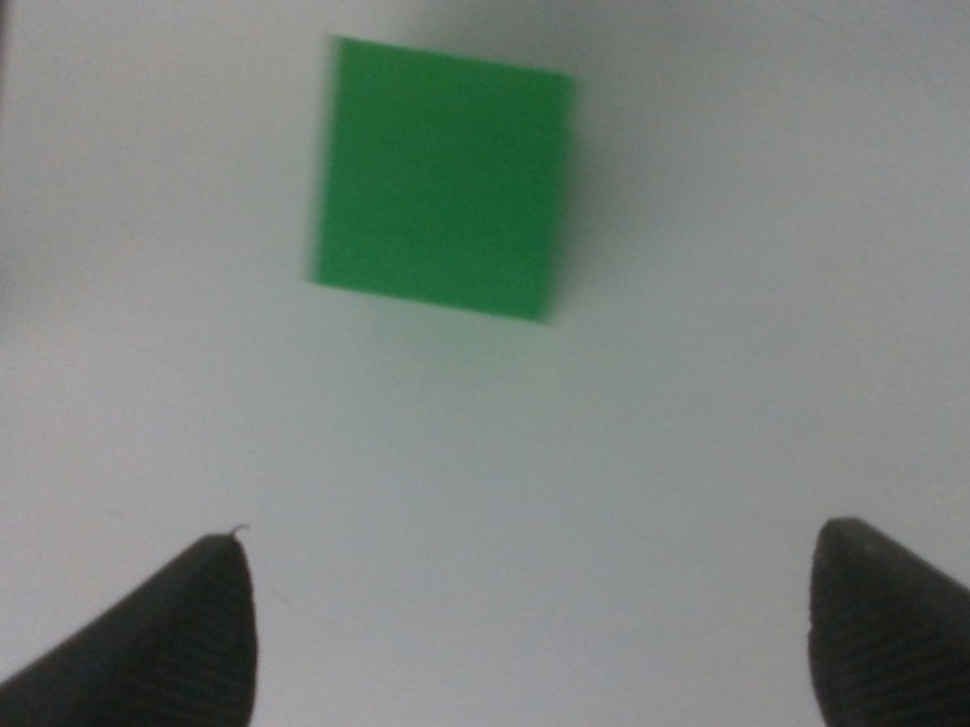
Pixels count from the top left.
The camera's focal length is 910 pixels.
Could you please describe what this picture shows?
A slightly blurry view of a green square block on a plain whitish-grey surface, with two dark gripper fingers at the bottom corners.

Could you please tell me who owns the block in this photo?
Sorry, the photo can't tell me that.

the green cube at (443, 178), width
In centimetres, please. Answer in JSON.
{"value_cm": 5.0}

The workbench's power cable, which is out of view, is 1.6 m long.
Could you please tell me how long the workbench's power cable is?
It is 1.6 m long.

